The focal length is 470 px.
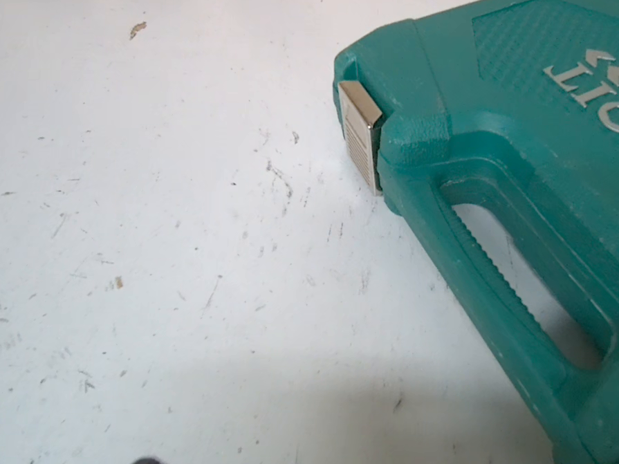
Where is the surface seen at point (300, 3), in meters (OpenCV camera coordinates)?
(-0.004, -0.156, 0.343)

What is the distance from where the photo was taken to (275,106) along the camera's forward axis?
0.27m

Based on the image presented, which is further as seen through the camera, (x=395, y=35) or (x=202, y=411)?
(x=395, y=35)

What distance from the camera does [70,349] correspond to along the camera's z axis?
19.9 cm

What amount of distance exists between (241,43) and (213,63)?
0.084 ft

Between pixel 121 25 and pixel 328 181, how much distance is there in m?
0.20

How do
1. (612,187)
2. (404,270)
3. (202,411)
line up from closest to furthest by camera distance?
(612,187) → (202,411) → (404,270)

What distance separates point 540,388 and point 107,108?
0.26m

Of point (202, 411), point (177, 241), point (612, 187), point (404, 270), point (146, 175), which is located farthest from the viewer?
point (146, 175)

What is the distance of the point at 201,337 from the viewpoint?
0.637 ft

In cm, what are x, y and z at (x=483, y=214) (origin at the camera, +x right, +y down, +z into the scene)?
(8.2, -0.8, 20.7)

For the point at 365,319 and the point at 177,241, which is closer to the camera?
the point at 365,319

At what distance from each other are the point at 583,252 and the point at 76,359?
0.19 metres

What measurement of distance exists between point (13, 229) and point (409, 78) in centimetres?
19.0

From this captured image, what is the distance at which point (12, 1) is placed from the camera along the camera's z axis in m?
0.37

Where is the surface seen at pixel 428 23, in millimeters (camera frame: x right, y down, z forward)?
(57, -91, 209)

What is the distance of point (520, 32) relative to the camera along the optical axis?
201 mm

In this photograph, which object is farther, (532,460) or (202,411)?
(202,411)

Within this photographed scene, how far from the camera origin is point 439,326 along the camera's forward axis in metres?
0.18

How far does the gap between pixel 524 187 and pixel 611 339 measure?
5.8cm

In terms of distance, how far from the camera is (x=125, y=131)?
27.2 cm

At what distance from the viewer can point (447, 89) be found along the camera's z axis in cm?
18.3

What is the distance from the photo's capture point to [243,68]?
299 millimetres
